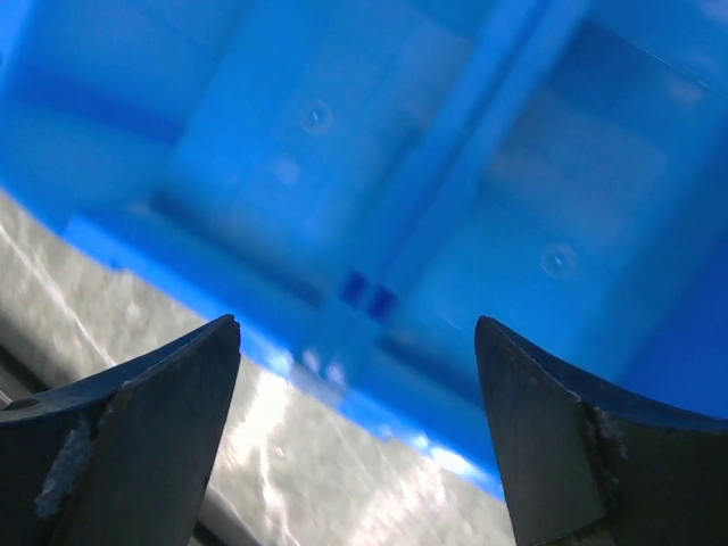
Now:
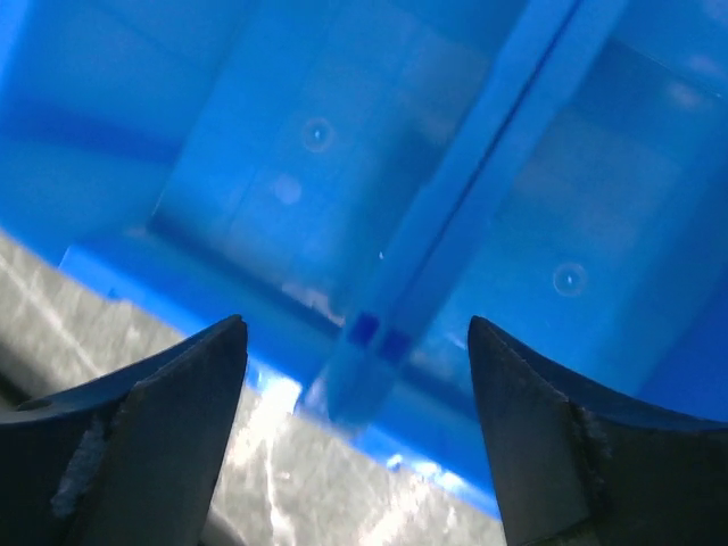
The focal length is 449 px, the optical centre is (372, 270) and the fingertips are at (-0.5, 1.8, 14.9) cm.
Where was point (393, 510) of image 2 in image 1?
[383, 487]
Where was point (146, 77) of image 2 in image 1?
[151, 56]
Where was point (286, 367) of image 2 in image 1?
[278, 340]
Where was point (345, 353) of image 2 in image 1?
[333, 323]
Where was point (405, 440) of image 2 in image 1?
[392, 410]
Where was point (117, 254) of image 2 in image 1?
[120, 226]
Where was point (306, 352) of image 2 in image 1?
[299, 326]
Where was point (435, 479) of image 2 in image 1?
[424, 454]
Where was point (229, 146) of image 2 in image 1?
[229, 127]
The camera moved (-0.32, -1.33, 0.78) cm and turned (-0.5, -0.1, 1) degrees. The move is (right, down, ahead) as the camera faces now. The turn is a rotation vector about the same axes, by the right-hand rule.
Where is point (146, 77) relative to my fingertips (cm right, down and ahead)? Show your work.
Match in image 1: (151, 56)
Lens distortion: small
With the camera's turn undone = (151, 56) rotated by (0.5, 0.1, -1) degrees = (147, 55)
Shift in y = 55 - 77 = -22 px
Pixels from centre = 55 - 270 = -215 px
Depth = (focal length · move down - pixels from centre · move ahead) / shift = (449 · (-1.33) - (-215) · 0.78) / (-22) = (-597.17 - (-167.7)) / (-22) = -429.47 / (-22) = 19.5 cm
Right of the camera ≈ -10.0 cm
Down from the camera ≈ -8.5 cm
From the fingertips = (right, down, depth) - fingertips = (-10.0, -8.5, 19.5) - (-0.5, 1.8, 14.9) = (-9.5, -10.3, 4.6) cm
If I closed now, would that point be between the fingertips? no
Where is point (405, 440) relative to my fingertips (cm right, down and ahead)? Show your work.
Match in image 1: (392, 410)
Lens distortion: small
With the camera's turn undone = (392, 410) rotated by (0.5, 0.1, -1) degrees = (395, 405)
Shift in y = 405 - 440 = -35 px
Pixels from centre = 405 - 270 = 135 px
Depth = (focal length · move down - pixels from centre · move ahead) / shift = (449 · (-1.33) - 135 · 0.78) / (-35) = (-597.17 - 105.3) / (-35) = -702.47 / (-35) = 20.1 cm
Right of the camera = (x - centre x) · depth / focal length = (405 - 372) · 20.1 / 449 = 1.5 cm
Down from the camera = (y - centre y) · depth / focal length = (440 - 270) · 20.1 / 449 = 7.6 cm
From the fingertips = (right, down, depth) - fingertips = (1.5, 7.6, 20.1) - (-0.5, 1.8, 14.9) = (2.0, 5.8, 5.2) cm
If I closed now, would that point be between the fingertips? no
